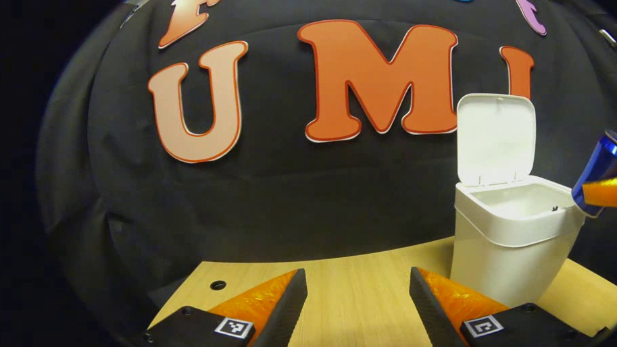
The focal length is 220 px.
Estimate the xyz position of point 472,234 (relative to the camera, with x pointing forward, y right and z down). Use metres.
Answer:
(0.140, 0.139, 0.061)

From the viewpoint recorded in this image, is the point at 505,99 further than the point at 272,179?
No

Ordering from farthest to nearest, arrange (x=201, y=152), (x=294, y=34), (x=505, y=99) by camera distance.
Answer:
(x=201, y=152) > (x=294, y=34) > (x=505, y=99)

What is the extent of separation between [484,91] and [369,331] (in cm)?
39.4

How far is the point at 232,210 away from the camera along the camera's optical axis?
0.299 metres

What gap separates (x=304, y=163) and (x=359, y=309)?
9.11 inches

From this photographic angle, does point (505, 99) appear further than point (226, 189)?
No

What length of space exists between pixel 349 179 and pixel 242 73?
0.671 ft

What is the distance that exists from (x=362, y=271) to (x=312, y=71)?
32.3cm

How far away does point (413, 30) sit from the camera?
0.188 metres

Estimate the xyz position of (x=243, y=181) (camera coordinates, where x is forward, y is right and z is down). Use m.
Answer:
(0.282, -0.088, 0.011)

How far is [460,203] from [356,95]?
0.570 feet

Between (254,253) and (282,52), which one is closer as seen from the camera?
(282,52)

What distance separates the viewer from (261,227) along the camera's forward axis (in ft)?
1.006

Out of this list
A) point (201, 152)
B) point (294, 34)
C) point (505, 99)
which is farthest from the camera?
point (201, 152)

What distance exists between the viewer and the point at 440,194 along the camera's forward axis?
268mm

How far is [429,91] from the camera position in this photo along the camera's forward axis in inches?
8.50

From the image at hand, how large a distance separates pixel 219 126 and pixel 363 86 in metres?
0.181

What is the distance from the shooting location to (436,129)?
0.766ft

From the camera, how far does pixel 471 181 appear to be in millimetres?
181

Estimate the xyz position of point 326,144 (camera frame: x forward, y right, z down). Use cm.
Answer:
(25.7, 2.1, -3.9)

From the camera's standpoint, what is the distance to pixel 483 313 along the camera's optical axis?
0.053 meters

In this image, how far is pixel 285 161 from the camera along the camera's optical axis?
268 mm
